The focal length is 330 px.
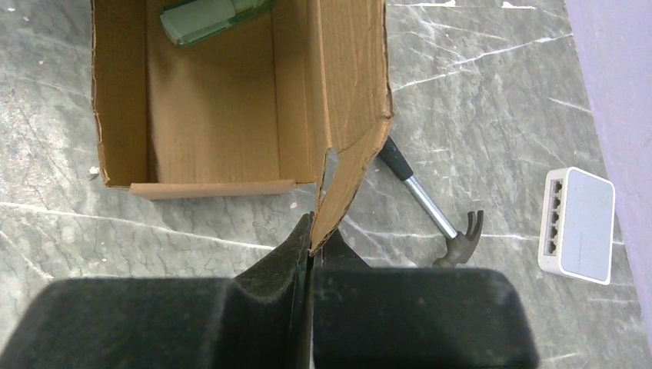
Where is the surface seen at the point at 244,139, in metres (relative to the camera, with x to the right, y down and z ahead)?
(-0.063, -0.031, 0.240)

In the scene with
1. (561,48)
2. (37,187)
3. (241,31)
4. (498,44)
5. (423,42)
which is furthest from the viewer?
(561,48)

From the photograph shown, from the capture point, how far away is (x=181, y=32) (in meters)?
0.220

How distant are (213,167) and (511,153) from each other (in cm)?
27.7

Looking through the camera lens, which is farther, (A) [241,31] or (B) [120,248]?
(A) [241,31]

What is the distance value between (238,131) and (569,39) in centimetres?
38.5

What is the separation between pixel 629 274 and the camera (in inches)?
14.25

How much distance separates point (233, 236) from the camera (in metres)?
0.233

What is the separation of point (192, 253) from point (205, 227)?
1.9 centimetres

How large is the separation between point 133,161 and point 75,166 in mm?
39

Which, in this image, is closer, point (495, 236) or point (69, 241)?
point (69, 241)

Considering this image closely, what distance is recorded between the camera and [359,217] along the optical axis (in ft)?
0.872

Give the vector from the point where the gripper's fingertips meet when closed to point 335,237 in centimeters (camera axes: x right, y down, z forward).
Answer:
(0.7, 0.0, -3.7)

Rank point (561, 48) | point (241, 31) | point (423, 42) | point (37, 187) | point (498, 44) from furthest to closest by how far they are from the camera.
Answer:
point (561, 48) → point (498, 44) → point (423, 42) → point (241, 31) → point (37, 187)

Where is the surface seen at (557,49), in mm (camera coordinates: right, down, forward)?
(251, -148, 367)

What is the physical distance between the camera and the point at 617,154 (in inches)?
14.38

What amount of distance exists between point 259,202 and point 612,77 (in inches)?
15.59

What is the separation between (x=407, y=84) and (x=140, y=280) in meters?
0.293

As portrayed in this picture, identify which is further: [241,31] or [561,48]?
[561,48]

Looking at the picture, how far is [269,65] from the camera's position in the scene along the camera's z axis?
0.826ft

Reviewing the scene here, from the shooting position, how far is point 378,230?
27.0cm

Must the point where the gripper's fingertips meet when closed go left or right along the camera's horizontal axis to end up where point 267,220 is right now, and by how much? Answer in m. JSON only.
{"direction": "left", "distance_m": 0.041}

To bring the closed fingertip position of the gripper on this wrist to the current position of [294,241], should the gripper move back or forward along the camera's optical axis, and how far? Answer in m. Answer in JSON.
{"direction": "back", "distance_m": 0.040}

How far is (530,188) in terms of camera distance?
32.9 cm

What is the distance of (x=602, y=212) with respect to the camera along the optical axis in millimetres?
327

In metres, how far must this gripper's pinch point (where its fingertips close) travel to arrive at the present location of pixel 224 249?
0.110

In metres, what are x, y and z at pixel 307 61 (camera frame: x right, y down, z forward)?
(-0.016, -0.081, 0.222)
